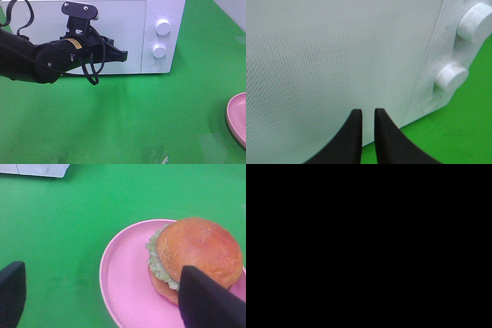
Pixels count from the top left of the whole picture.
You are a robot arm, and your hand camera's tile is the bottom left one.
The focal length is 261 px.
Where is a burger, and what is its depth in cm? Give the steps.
Position in the image: (197, 251)
Endpoints: (149, 270), (238, 244)
Size in the image = √((238 - 149)² + (270 - 244)²) = 93 px
Actual size ≈ 11.2 cm
Depth = focal length · actual size / size in the image = 261 · 11.2 / 93 = 31.4 cm
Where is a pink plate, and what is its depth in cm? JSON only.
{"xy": [121, 280], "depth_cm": 38.1}
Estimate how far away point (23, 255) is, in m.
0.41
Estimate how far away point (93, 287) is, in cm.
37.8
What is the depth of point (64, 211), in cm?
47.9
